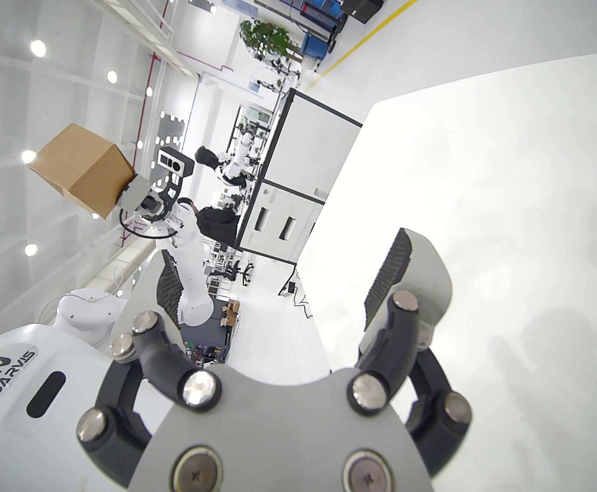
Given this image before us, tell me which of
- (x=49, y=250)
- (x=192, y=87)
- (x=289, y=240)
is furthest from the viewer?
(x=192, y=87)

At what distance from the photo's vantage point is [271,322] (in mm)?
2825

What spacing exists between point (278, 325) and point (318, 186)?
2033 mm

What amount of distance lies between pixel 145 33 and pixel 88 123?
188.1 cm

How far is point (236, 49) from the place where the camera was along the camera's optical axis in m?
4.880

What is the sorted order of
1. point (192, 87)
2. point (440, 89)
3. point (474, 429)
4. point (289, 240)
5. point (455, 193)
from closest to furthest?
point (474, 429) → point (455, 193) → point (440, 89) → point (289, 240) → point (192, 87)

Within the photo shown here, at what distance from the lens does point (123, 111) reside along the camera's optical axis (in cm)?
426.7

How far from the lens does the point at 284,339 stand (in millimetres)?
2317

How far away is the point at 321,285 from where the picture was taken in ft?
2.014

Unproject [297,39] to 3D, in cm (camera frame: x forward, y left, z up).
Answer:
(444.2, -21.0, 403.8)

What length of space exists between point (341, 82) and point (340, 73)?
33.9cm

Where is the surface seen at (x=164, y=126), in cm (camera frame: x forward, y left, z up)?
(533.9, 295.5, 264.5)

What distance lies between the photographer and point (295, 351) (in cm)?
204.7

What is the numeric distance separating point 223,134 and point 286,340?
5.142 meters

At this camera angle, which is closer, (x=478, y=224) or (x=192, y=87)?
(x=478, y=224)

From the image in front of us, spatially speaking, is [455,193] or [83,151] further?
[455,193]

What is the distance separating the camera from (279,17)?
403.7 cm

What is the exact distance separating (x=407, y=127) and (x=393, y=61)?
2.145 metres

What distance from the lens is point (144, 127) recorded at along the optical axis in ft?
16.817

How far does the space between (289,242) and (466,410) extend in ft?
3.601

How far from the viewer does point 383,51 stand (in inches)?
87.76

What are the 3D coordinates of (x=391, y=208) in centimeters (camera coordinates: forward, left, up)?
(45.1, -21.0, 5.5)

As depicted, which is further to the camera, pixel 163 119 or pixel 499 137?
pixel 163 119
